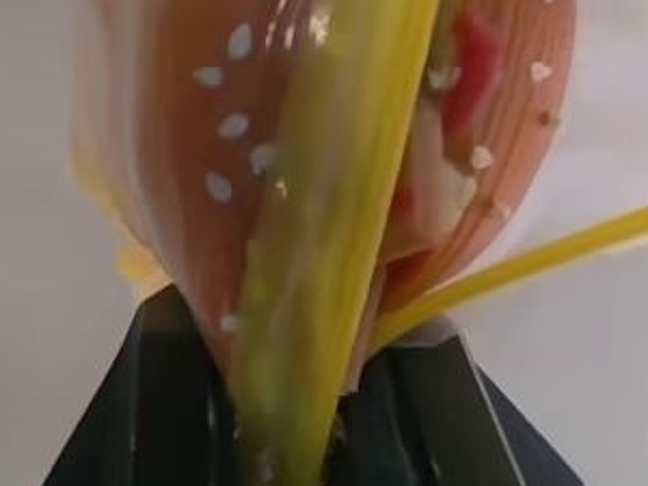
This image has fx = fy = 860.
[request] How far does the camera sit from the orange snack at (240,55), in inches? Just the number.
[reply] 2.5
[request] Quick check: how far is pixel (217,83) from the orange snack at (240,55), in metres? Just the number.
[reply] 0.003
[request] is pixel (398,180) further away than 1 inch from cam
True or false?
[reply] true
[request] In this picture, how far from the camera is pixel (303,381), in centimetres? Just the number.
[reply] 6.6
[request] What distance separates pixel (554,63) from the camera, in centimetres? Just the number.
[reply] 8.0
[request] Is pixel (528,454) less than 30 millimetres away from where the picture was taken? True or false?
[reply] false
